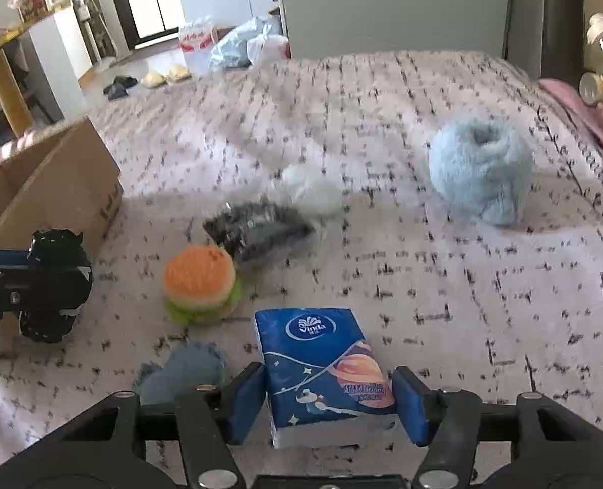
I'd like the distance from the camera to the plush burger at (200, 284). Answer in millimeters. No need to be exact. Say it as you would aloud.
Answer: two hundred thirty-one millimetres
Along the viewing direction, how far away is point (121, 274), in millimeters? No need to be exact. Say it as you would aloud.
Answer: two hundred ninety-three millimetres
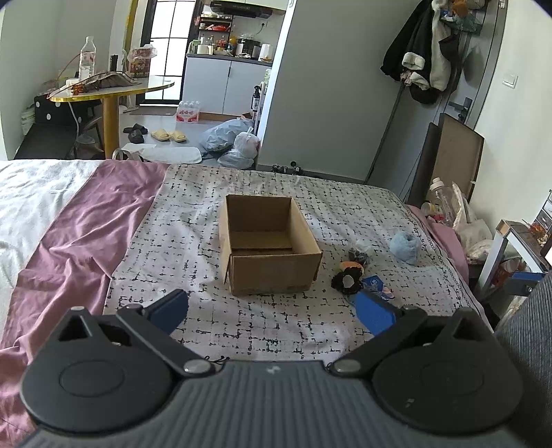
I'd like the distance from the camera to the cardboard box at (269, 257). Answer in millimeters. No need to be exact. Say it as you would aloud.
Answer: four hundred eighteen millimetres
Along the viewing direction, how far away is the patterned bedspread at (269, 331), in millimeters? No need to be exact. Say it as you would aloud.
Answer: four hundred twenty-one millimetres
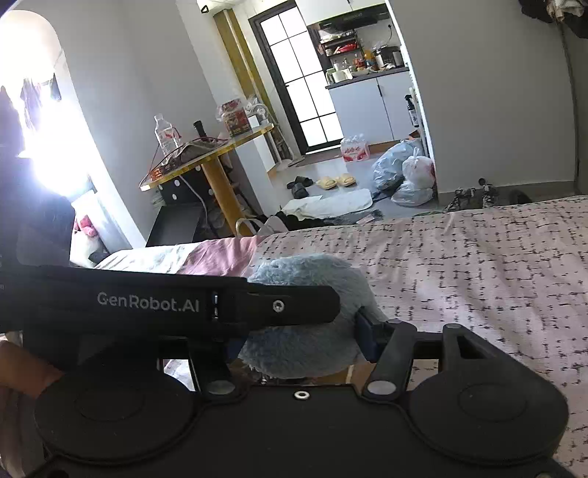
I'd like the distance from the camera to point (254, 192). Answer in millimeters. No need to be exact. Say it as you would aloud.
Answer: one thousand eight hundred fifteen millimetres
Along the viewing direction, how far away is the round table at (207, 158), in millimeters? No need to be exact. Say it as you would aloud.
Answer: seven hundred sixty-six millimetres
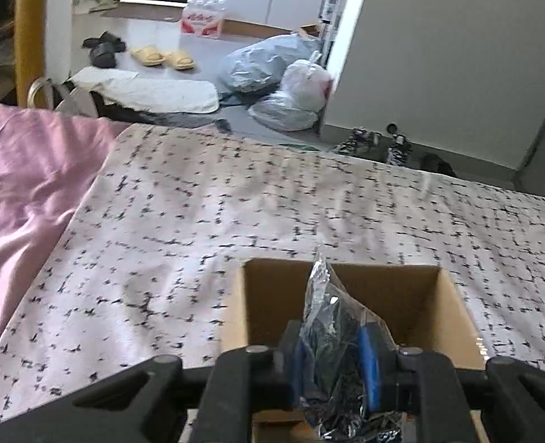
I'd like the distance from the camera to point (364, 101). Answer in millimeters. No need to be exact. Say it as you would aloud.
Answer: one thousand five hundred thirty-seven millimetres
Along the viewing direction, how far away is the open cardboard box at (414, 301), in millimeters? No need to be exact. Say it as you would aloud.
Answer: three hundred twenty millimetres
